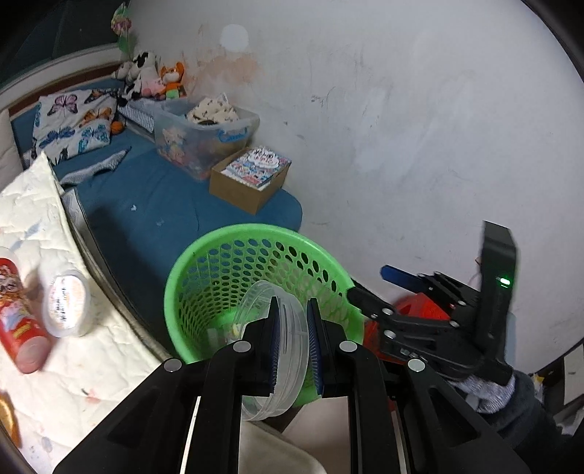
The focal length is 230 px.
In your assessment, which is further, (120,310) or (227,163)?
(227,163)

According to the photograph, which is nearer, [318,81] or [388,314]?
[388,314]

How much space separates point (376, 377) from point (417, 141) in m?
0.769

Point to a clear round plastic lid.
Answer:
[288,350]

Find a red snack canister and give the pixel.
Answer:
(20, 313)

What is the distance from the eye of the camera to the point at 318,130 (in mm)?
751

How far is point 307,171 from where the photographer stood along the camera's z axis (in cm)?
86.8

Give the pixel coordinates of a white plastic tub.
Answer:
(65, 304)

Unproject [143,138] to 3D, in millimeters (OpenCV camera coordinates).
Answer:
(-808, -604, 934)

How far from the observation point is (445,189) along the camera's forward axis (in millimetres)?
621

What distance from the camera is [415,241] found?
2.562 ft

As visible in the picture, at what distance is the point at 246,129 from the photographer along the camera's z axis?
0.799 m

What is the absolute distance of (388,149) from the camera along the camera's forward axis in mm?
661

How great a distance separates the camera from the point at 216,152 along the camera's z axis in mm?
762

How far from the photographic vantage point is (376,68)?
0.516 metres

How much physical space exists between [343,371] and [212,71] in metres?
1.221

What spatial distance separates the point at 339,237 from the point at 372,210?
0.670ft

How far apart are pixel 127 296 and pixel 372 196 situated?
2.814 feet

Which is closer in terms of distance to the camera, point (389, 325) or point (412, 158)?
point (389, 325)

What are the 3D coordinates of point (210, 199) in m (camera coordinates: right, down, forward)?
(-0.290, -0.174, 0.762)
